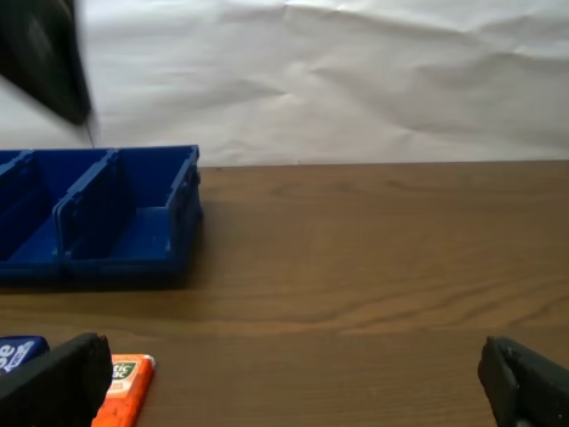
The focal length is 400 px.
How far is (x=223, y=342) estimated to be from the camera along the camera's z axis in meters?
0.317

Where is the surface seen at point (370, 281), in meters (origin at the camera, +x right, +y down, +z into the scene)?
(0.082, 0.065, 0.376)

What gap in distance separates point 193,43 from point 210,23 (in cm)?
3.3

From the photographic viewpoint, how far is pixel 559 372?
7.4 cm

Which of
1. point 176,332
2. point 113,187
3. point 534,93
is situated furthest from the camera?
point 534,93

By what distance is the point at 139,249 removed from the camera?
1.400 ft

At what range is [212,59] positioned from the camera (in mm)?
522

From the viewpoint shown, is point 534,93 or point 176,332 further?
point 534,93

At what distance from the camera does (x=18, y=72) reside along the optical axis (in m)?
0.160

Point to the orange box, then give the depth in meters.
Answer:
[125,388], 0.265 meters

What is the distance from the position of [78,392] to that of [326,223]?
0.400 metres

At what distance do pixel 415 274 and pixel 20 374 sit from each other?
14.19 inches

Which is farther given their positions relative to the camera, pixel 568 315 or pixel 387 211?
pixel 387 211

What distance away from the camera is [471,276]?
379mm

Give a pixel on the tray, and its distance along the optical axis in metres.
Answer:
(60, 212), 0.344 metres

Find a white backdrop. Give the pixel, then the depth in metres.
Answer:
[375,78], 0.549 metres

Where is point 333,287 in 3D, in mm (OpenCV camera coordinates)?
(46, 69, 371)

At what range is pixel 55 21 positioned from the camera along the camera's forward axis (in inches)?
6.99

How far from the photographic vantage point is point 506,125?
1.936 feet

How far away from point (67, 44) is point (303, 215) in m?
0.336
